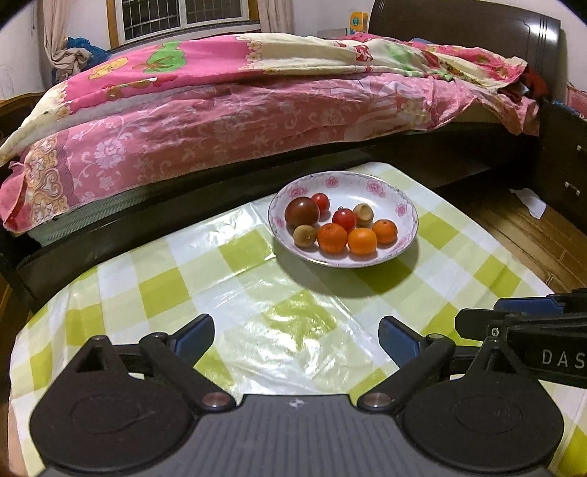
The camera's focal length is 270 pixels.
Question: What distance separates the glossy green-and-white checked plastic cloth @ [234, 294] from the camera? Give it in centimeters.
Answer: about 28.7 cm

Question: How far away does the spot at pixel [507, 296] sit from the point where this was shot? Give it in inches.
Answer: about 9.9 in

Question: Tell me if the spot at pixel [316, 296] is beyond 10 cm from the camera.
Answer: yes

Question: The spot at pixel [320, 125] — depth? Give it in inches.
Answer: about 15.3 in

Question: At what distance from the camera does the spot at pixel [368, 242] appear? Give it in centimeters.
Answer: about 29.4 cm

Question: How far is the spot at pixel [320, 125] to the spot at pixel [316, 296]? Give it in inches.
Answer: about 10.5 in

